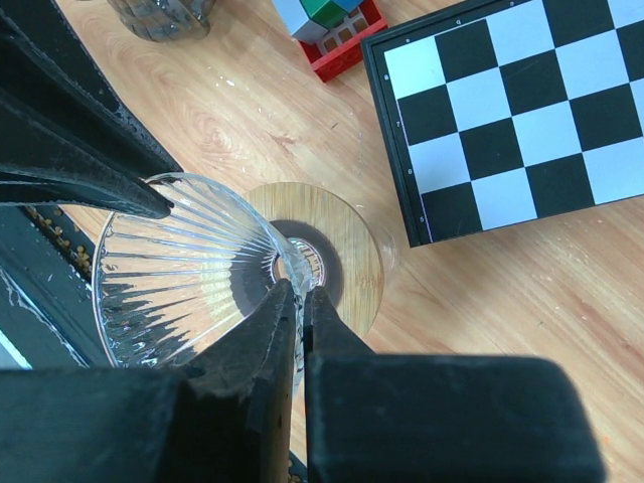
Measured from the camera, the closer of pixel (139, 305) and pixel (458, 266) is pixel (139, 305).
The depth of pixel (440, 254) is 34.5cm.
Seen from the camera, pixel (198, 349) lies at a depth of 18.9cm.
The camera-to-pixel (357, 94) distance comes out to 35.7cm.
